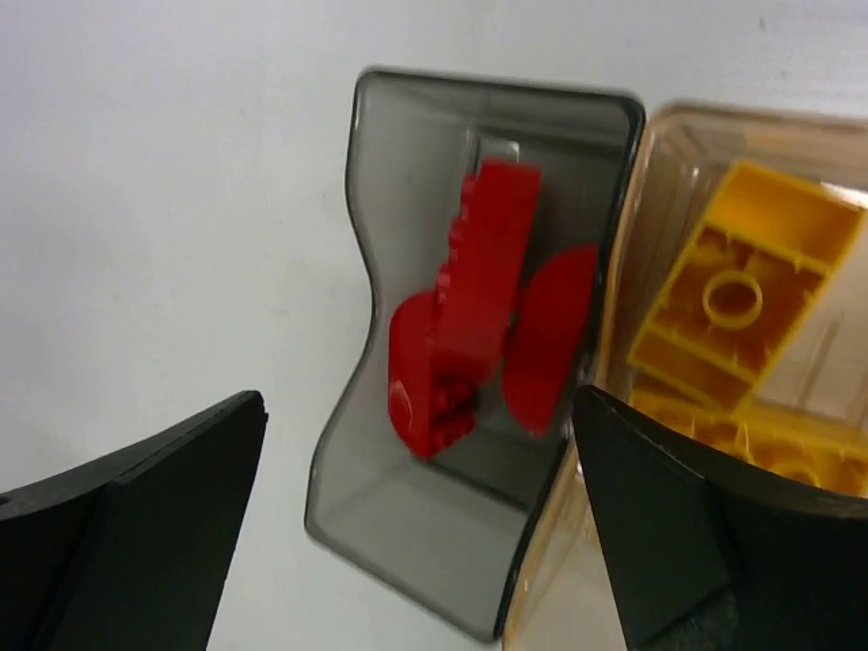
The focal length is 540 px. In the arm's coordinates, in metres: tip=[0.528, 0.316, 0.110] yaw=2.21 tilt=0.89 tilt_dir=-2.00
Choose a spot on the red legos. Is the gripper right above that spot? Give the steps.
Red legos: at (468, 312)
Where the gripper would land: (479, 373)
Offset right in the picture: about -0.001 m
Offset up in the picture: about 0.021 m
Picture right, in the arm's axes = (cos(yaw), sin(yaw)) = (cos(2.21), sin(2.21)) = (-0.597, 0.803)
Picture up, in the arm's axes = (-sin(yaw), cos(yaw)) = (-0.803, -0.597)
Move = offset right * picture right + offset up * picture up = -0.001 * (-0.597, 0.803) + 0.021 * (-0.803, -0.597) = (-0.016, -0.013) m
New position = tip + move = (0.528, 0.316) + (-0.016, -0.013) = (0.512, 0.303) m
Length of the move = sqrt((-0.016)^2 + (-0.013)^2) = 0.021 m
Lined up (within 0.02 m)? 0.021 >= 0.02, so no
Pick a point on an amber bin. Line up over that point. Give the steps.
Amber bin: at (705, 122)
Where the gripper would land: (479, 373)
Offset right in the picture: about 0.069 m
Offset up in the picture: about 0.066 m
Picture right, in the arm's axes = (cos(yaw), sin(yaw)) = (cos(2.21), sin(2.21)) = (-0.597, 0.803)
Picture up, in the arm's axes = (-sin(yaw), cos(yaw)) = (-0.803, -0.597)
Move = offset right * picture right + offset up * picture up = 0.069 * (-0.597, 0.803) + 0.066 * (-0.803, -0.597) = (-0.094, 0.016) m
New position = tip + move = (0.528, 0.316) + (-0.094, 0.016) = (0.434, 0.332) m
Length of the move = sqrt((-0.094)^2 + 0.016^2) = 0.095 m
Lined up before the move (within 0.02 m)? 0.095 >= 0.02, so no
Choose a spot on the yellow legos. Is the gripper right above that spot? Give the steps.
Yellow legos: at (739, 290)
Where the gripper would land: (479, 373)
Offset right in the picture: about 0.076 m
Offset up in the picture: about 0.029 m
Picture right, in the arm's axes = (cos(yaw), sin(yaw)) = (cos(2.21), sin(2.21)) = (-0.597, 0.803)
Picture up, in the arm's axes = (-sin(yaw), cos(yaw)) = (-0.803, -0.597)
Move = offset right * picture right + offset up * picture up = 0.076 * (-0.597, 0.803) + 0.029 * (-0.803, -0.597) = (-0.069, 0.044) m
New position = tip + move = (0.528, 0.316) + (-0.069, 0.044) = (0.459, 0.360) m
Length of the move = sqrt((-0.069)^2 + 0.044^2) = 0.082 m
Lined up (within 0.02 m)? 0.082 >= 0.02, so no
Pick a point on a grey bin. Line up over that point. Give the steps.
Grey bin: at (408, 136)
Where the gripper would land: (479, 373)
Offset right in the picture: about -0.018 m
Offset up in the picture: about 0.077 m
Picture right, in the arm's axes = (cos(yaw), sin(yaw)) = (cos(2.21), sin(2.21)) = (-0.597, 0.803)
Picture up, in the arm's axes = (-sin(yaw), cos(yaw)) = (-0.803, -0.597)
Move = offset right * picture right + offset up * picture up = -0.018 * (-0.597, 0.803) + 0.077 * (-0.803, -0.597) = (-0.051, -0.060) m
New position = tip + move = (0.528, 0.316) + (-0.051, -0.060) = (0.477, 0.256) m
Length of the move = sqrt((-0.051)^2 + (-0.060)^2) = 0.079 m
Lined up before the move (within 0.02 m)? 0.079 >= 0.02, so no
